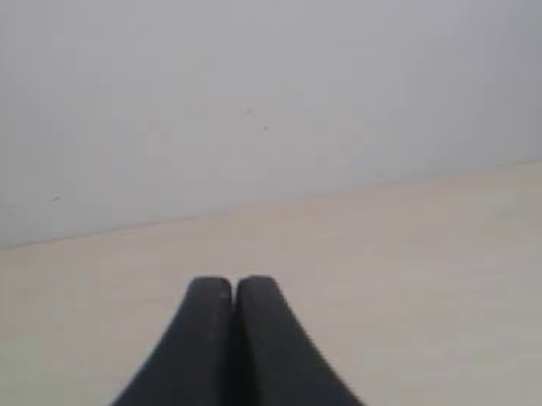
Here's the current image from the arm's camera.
Q: Which is nearer to the camera, would you say: the point at (47, 381) or the point at (332, 381)?
A: Going with the point at (332, 381).
Q: Which is nearer to the camera, would you say: the point at (78, 108) or the point at (287, 387)?
A: Going with the point at (287, 387).
Q: Which is nearer to the camera, would you say: the point at (471, 185) or the point at (453, 269)?
A: Going with the point at (453, 269).
Q: Distance of the point at (535, 317) from camera < 30 inches?
A: Yes.
Q: Find the distance between the point at (47, 381) and the point at (453, 269).
A: Somewhere around 11.6 inches.
